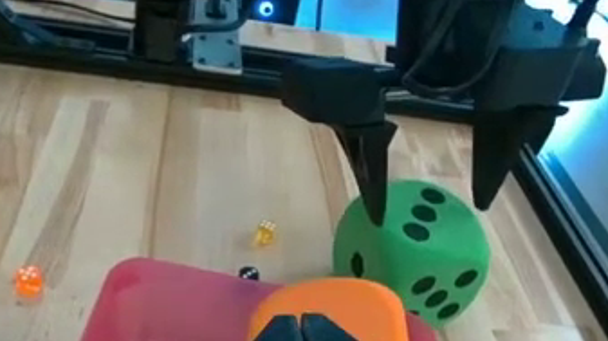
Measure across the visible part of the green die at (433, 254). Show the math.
Real size ≈ 10.1 cm
Opposite edges: (346, 208), (483, 281)
Size in pixels = sqrt((483 - 346)^2 + (281 - 208)^2) = 155 px
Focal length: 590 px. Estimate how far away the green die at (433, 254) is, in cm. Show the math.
Distance = focal length * real size / size in pixels = 590 * 10.1 / 155 = 38.4 cm
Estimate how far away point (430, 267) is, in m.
0.364
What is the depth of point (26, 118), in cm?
51.7
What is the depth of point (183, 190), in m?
0.483
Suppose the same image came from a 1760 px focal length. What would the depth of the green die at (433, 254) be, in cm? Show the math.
Distance = focal length * real size / size in pixels = 1760 * 10.1 / 155 = 114.7 cm
